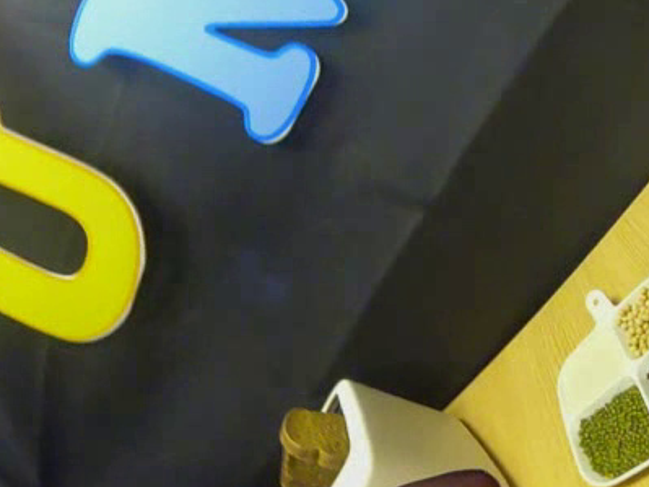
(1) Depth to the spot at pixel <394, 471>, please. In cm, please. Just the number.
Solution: 37.5
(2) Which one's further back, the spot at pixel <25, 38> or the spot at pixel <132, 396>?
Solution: spot at pixel <132, 396>
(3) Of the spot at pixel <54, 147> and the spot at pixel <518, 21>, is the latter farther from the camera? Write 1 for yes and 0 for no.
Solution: 0
